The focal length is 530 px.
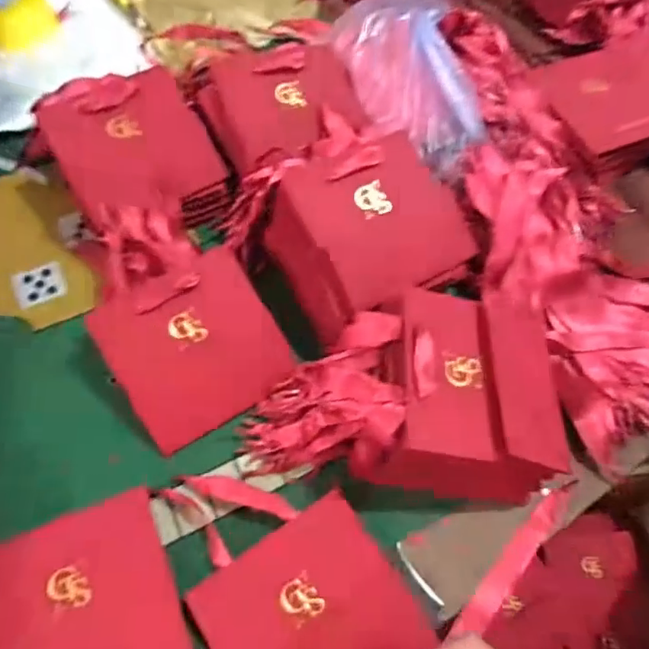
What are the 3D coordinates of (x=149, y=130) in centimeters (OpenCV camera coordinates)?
(-17.8, -19.7, 54.6)

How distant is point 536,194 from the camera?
1.697 ft

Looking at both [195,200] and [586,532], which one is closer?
[195,200]

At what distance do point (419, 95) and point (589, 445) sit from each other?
0.38 m

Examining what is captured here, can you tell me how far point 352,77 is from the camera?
592mm

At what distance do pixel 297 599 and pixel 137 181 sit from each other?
40.9 centimetres

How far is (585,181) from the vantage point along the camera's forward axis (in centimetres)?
60.5

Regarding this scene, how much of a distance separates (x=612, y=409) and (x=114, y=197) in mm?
502

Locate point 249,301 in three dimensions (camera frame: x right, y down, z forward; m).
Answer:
(-0.070, -0.021, 0.497)

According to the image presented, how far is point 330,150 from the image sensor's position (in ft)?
1.74

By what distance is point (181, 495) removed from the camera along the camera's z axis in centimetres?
44.4

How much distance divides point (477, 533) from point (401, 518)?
0.208 ft

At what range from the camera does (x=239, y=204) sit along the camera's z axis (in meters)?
0.55

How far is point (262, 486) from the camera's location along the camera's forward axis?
0.45m

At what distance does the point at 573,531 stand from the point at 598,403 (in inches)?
20.99

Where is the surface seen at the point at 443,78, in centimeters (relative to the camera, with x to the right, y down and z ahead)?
(12.2, -25.2, 54.9)

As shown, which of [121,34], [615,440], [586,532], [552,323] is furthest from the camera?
[586,532]

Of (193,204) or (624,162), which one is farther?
(624,162)

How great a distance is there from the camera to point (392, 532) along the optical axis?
0.43 metres

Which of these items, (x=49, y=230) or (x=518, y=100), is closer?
(x=49, y=230)

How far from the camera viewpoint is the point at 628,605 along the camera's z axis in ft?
2.66

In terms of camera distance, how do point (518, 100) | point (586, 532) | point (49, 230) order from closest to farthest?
1. point (49, 230)
2. point (518, 100)
3. point (586, 532)

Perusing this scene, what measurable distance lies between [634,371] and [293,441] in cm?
31.7
